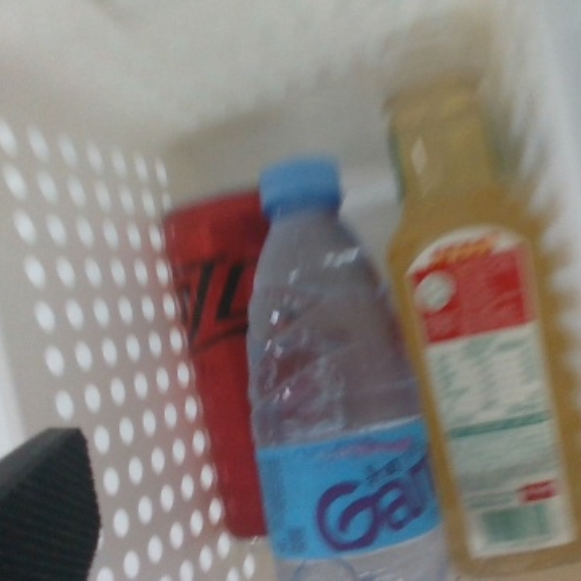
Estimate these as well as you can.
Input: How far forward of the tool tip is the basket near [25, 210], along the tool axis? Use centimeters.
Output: 14.3cm.
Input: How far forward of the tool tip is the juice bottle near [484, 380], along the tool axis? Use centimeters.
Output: 12.7cm.
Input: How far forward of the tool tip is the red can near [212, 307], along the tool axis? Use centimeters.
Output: 18.7cm.
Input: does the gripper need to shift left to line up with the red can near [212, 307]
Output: Yep.
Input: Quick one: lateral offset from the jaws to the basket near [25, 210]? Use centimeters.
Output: Left by 11.3cm.
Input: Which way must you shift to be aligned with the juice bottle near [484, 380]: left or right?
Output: Right.
